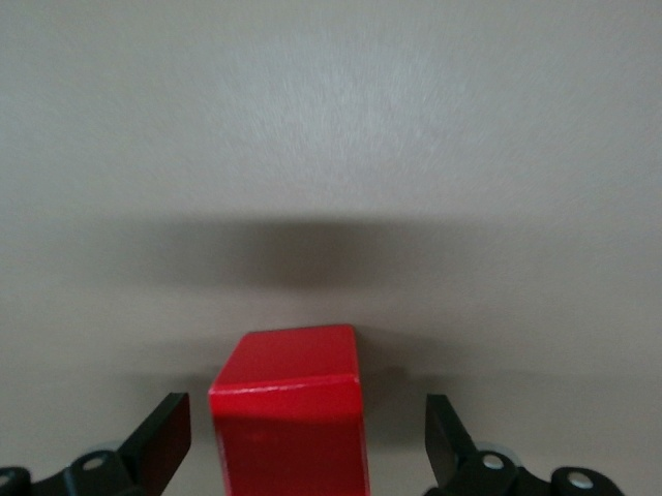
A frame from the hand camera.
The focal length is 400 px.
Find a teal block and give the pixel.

Not in this picture

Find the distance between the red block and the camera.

5 in

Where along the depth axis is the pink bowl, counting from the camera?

Pink bowl not visible

